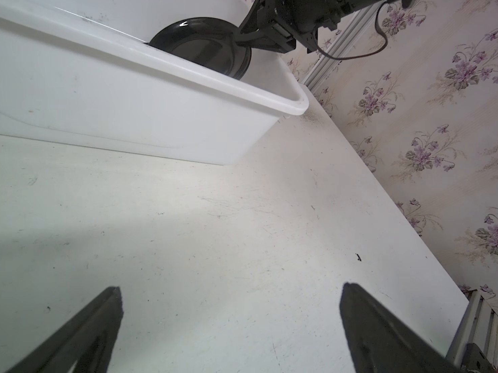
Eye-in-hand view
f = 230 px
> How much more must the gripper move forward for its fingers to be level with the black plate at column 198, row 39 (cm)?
32.9 cm.
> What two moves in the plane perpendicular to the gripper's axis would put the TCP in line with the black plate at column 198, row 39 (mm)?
54 mm to the left, 97 mm up.
